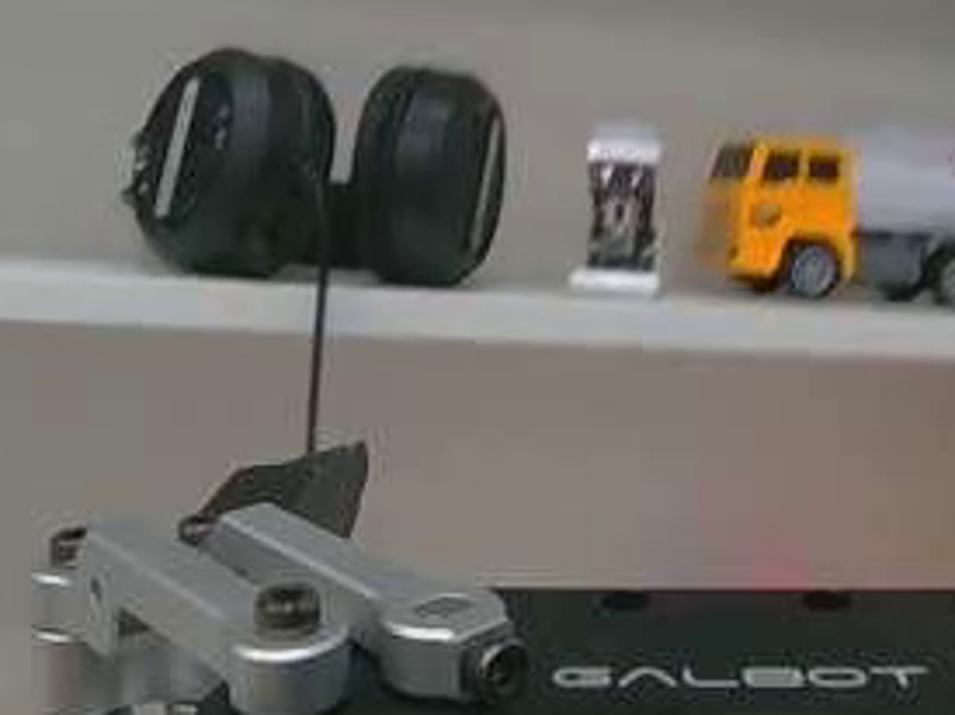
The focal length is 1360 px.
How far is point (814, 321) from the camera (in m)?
0.610
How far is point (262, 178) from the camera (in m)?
0.552
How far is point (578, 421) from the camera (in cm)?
81.2
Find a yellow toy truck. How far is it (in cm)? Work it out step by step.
Position in the image: (908, 216)
Endpoints: (880, 288), (890, 132)
Size in the image = sqrt((890 - 880)^2 + (288 - 132)^2) = 156 px
True size ≈ 8.6 cm
Distance = focal length * true size / size in the image = 1360 * 8.6 / 156 = 75.0 cm
